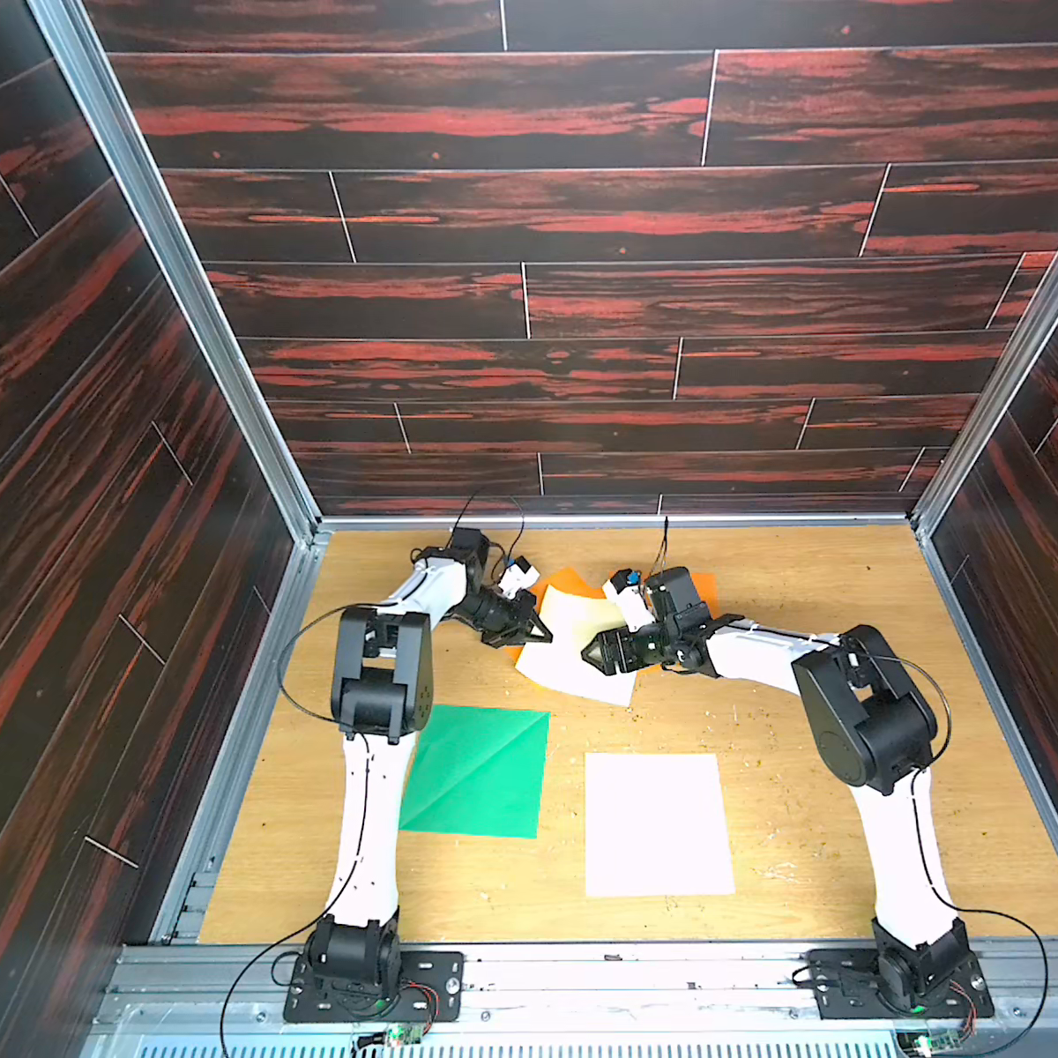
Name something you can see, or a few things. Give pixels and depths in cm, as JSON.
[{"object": "front aluminium frame rail", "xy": [726, 1000], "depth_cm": 73.9}]
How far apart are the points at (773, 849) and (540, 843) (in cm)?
31.1
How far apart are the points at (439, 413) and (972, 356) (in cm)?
85.1
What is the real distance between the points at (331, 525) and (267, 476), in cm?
16.5
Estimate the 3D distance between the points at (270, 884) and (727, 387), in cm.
96.0
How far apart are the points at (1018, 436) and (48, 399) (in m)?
1.27
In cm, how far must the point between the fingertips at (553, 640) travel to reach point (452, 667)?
16.7
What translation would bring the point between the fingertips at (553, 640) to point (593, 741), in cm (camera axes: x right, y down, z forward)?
6.5, 14.1, -10.6
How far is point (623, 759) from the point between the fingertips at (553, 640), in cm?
23.0
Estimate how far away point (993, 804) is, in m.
0.90
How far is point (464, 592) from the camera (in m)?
0.86
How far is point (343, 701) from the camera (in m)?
0.67
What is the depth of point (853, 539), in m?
1.22
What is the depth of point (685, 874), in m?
0.83
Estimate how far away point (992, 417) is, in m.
1.05
